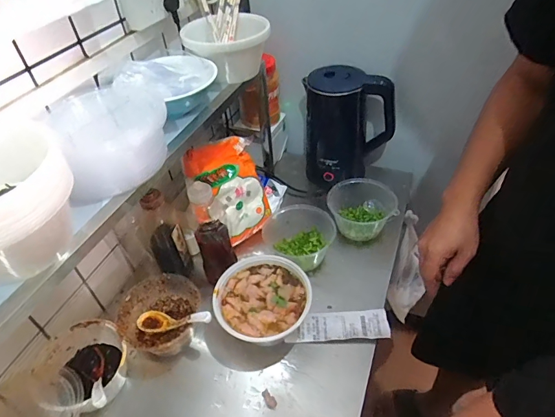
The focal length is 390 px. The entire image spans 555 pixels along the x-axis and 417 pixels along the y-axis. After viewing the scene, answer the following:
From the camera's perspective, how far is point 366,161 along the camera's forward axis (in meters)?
1.094

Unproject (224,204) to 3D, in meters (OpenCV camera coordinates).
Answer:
(-0.110, -0.009, 0.814)

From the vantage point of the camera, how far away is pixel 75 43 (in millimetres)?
596

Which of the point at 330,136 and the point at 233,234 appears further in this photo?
the point at 330,136

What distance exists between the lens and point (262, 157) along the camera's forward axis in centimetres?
105.1

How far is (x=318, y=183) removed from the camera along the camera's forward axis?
3.403ft

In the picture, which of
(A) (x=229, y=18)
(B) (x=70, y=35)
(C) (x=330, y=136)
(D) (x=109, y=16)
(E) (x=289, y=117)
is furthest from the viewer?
(E) (x=289, y=117)

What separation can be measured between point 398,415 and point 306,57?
129.2 centimetres

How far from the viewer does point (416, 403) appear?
4.505 feet

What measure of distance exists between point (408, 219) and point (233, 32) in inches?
25.65

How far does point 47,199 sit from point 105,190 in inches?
5.59

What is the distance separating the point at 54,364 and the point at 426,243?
0.637 metres

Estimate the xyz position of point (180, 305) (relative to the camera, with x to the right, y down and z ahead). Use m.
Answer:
(-0.183, 0.183, 0.730)

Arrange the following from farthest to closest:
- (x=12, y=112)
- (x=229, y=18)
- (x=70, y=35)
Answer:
1. (x=229, y=18)
2. (x=70, y=35)
3. (x=12, y=112)

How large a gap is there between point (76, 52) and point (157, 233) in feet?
1.037

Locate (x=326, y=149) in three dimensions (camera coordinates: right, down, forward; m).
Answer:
(0.134, -0.161, 1.055)

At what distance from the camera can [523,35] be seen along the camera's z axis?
2.552 feet

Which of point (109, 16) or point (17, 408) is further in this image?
point (109, 16)

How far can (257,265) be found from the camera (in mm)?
738

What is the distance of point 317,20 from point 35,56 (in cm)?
75.1

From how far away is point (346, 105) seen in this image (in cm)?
92.3

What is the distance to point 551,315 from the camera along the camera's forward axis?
3.029 ft
